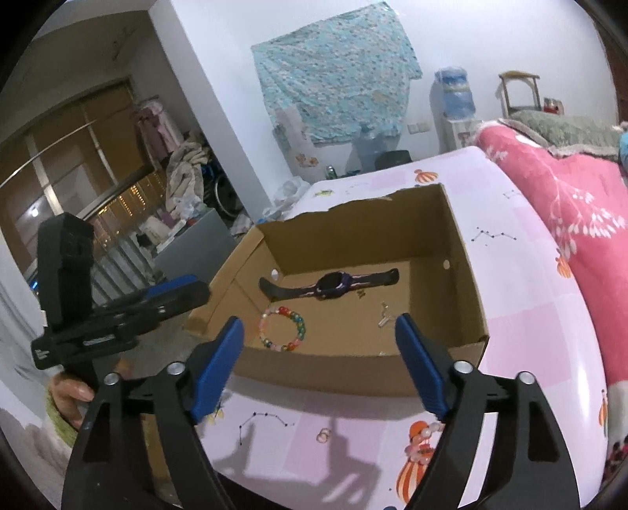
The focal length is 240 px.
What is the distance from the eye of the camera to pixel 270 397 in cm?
24.6

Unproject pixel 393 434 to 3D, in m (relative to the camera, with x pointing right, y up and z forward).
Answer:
(0.066, -0.160, 0.168)

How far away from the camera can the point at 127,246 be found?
175.9cm

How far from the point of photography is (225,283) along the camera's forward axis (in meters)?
0.302

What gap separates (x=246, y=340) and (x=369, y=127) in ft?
5.932

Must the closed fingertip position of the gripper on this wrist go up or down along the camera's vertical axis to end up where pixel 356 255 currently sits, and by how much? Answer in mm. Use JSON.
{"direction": "up", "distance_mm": 40}

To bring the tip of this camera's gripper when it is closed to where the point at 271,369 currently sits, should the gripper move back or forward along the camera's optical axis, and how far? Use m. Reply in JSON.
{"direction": "forward", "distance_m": 0.082}

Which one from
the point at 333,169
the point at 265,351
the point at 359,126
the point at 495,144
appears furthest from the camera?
the point at 333,169

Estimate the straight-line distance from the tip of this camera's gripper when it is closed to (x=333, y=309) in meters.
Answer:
0.192

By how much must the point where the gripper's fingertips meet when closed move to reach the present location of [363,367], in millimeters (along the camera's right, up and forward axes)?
(28, -37, 19)

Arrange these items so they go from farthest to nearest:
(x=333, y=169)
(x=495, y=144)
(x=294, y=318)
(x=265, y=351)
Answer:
(x=333, y=169), (x=495, y=144), (x=294, y=318), (x=265, y=351)

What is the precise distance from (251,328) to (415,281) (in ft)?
0.781

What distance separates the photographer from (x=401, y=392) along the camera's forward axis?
17.9cm

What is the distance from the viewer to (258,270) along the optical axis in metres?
0.365

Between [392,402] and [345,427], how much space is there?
0.171ft

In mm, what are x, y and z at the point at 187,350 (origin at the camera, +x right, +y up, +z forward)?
(-700, -486, 1053)

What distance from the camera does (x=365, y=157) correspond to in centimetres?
175.1

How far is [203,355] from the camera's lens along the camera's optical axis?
0.258ft

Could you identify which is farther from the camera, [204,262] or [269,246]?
[204,262]

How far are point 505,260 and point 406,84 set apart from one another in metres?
1.740

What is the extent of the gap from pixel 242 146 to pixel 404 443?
175.8cm

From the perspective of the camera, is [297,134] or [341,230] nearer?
[341,230]

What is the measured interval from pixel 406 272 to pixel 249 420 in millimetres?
279

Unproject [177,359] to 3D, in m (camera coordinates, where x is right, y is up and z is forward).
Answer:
(-0.756, -0.538, 1.025)

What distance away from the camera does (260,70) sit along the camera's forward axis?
4.940ft

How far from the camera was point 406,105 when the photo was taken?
1474 millimetres

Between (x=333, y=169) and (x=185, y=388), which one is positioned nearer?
(x=185, y=388)
